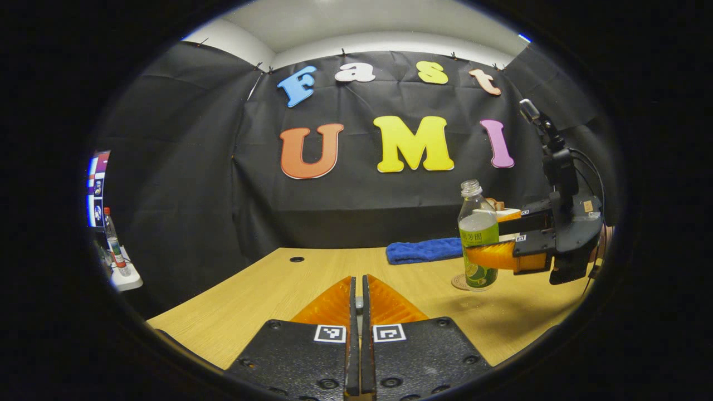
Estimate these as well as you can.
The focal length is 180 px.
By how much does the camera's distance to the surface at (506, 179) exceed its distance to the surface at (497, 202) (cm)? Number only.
11.1
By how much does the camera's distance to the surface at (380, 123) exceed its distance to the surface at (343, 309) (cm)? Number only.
55.7
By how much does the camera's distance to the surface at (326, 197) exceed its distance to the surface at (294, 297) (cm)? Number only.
35.8
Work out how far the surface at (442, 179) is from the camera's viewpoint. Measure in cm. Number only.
62.5
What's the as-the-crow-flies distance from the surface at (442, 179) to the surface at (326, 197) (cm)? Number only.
45.7
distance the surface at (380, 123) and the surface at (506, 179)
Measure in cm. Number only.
63.5
